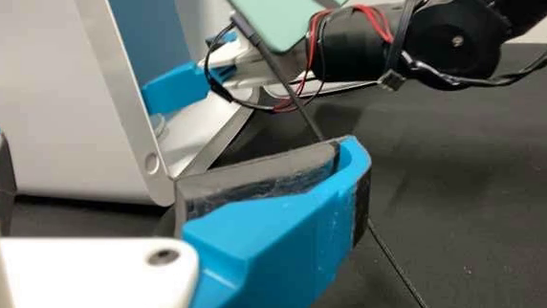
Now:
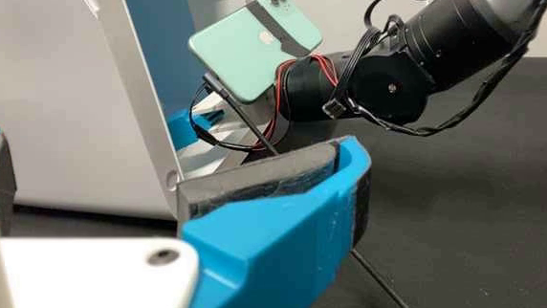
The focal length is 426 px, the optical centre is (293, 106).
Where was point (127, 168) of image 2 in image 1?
[104, 151]
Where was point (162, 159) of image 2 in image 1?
[139, 140]
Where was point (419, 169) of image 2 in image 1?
[403, 152]
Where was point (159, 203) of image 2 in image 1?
[137, 186]
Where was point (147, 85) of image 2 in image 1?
[123, 63]
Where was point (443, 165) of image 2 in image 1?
[427, 148]
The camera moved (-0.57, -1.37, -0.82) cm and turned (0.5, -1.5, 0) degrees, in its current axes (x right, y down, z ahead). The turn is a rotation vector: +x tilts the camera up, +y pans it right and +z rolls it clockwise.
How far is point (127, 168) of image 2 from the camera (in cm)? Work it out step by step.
In image 1: (104, 151)
Lens distortion: small
Corrected for the turn = (104, 151) rotated by (-0.5, 1.5, 0) degrees = (117, 154)
Disparity in y = 154 - 168 = -14 px
Pixels from centre = 154 - 106 = 48 px
Depth = (focal length * move down - pixels from centre * move ahead) / disparity = (426 * (-1.37) - 48 * (-0.82)) / (-14) = (-583.62 - (-39.36)) / (-14) = -544.26 / (-14) = 38.9 cm
